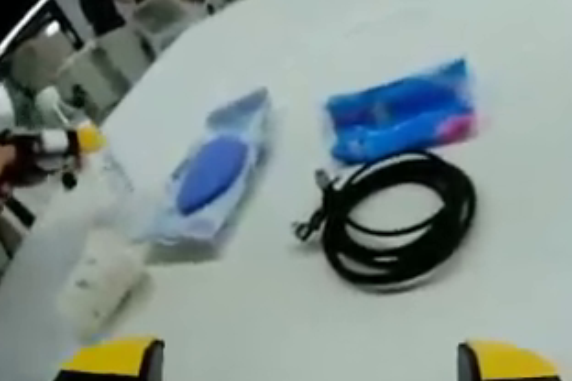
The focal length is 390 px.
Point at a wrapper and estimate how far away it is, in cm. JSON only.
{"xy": [402, 110], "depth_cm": 33.3}
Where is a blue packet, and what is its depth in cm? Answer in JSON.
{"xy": [211, 174], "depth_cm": 40.1}
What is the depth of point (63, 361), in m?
0.296
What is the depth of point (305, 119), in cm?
42.5
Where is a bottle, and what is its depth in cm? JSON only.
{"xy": [101, 259], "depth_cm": 30.1}
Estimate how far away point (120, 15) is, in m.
3.158
